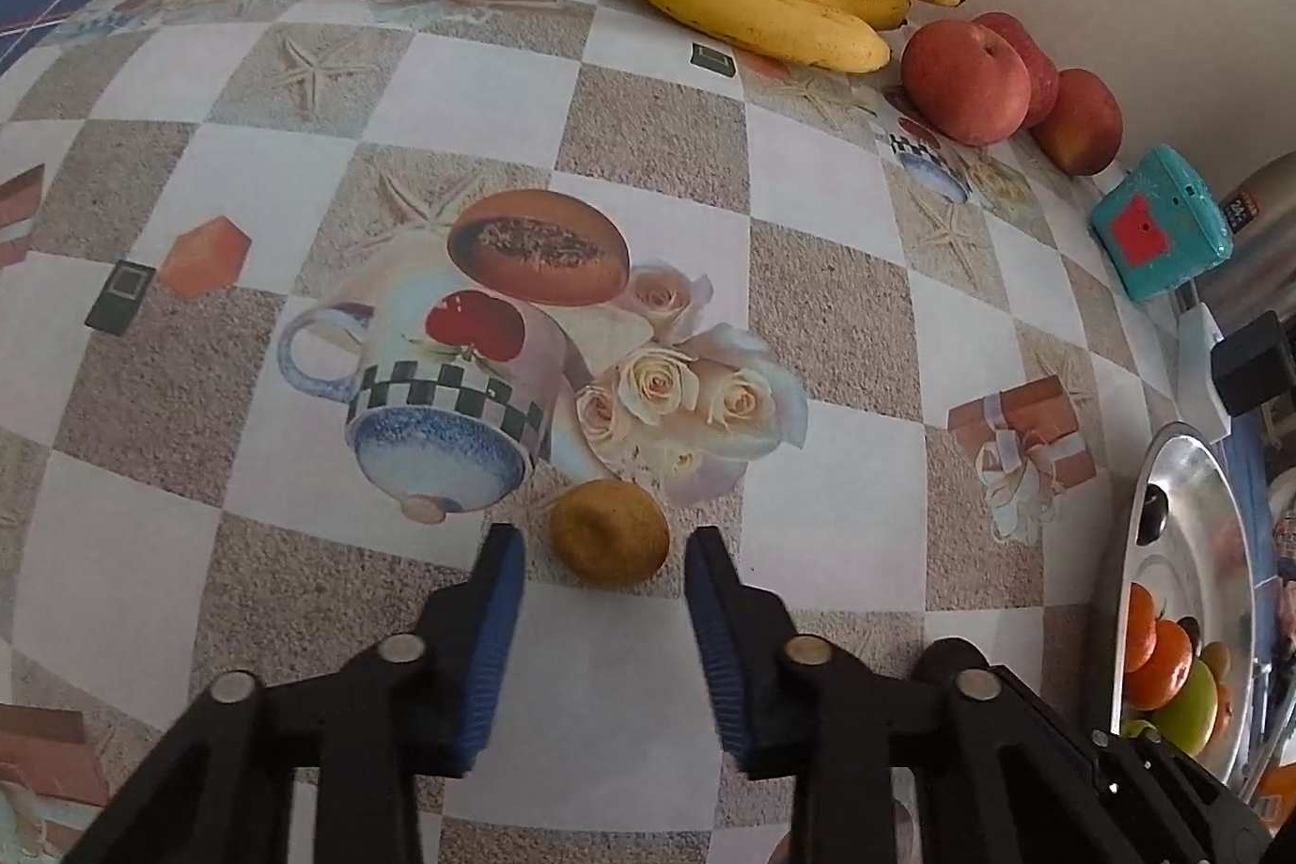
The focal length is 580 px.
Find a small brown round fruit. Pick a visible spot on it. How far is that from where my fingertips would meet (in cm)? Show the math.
Where the fingertips would meet: at (597, 538), depth ≈ 13.1 cm
Small brown round fruit: at (608, 532), depth ≈ 11.8 cm
Forward = object depth - fingertip depth = 11.8 - 13.1 = -1.3 cm
Right of the fingertips ≈ 0.2 cm
Down from the fingertips ≈ -0.5 cm
Distance = sqrt(forward^2 + right^2 + down^2) = sqrt((-1.3)^2 + 0.2^2 + (-0.5)^2) = 1.4 cm
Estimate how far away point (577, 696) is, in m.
0.12
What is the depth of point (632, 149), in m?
0.19
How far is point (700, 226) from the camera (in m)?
0.18
